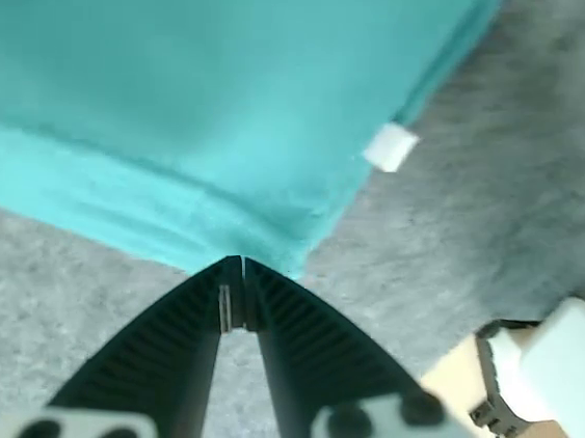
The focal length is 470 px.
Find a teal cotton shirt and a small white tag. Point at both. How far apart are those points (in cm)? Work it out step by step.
Teal cotton shirt: at (197, 74), depth ≈ 14.9 cm
Small white tag: at (392, 144), depth ≈ 16.5 cm
Gap in the image plane ≈ 6.9 cm
Depth gap = 16.5 - 14.9 = 1.6 cm
Total distance = sqrt(gap in the image plane^2 + depth gap^2) = sqrt(6.9^2 + 1.6^2) = 7.1 cm
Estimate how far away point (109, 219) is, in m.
0.166
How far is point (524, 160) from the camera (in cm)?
16.9
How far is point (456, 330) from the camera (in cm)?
20.5
